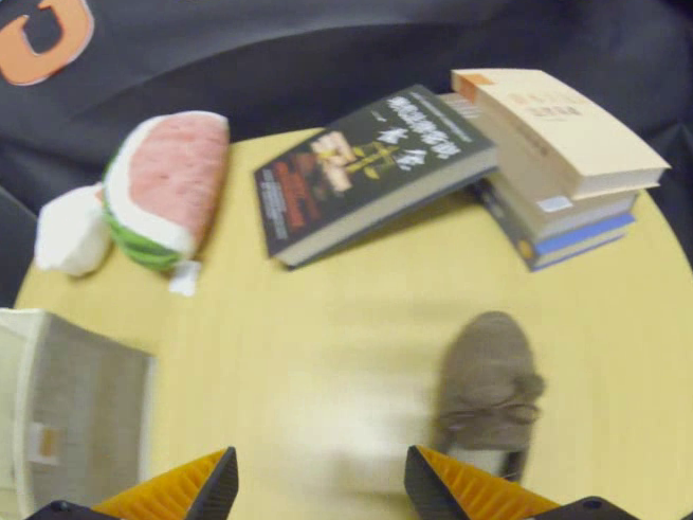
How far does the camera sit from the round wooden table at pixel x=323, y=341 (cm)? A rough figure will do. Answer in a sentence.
The range from the camera to the round wooden table at pixel x=323, y=341 is 32 centimeters.
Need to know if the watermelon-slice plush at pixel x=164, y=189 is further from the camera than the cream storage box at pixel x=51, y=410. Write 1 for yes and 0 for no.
1
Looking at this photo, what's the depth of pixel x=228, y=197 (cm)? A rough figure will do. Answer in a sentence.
Pixel x=228, y=197 sits 48 centimeters from the camera.
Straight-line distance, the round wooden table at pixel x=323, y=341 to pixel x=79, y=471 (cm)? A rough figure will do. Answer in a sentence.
Going straight from the round wooden table at pixel x=323, y=341 to pixel x=79, y=471 covers 30 centimeters.
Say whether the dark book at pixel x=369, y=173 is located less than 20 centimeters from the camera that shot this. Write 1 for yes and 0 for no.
0
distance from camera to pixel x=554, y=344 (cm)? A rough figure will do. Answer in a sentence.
The distance from the camera to pixel x=554, y=344 is 28 centimeters.
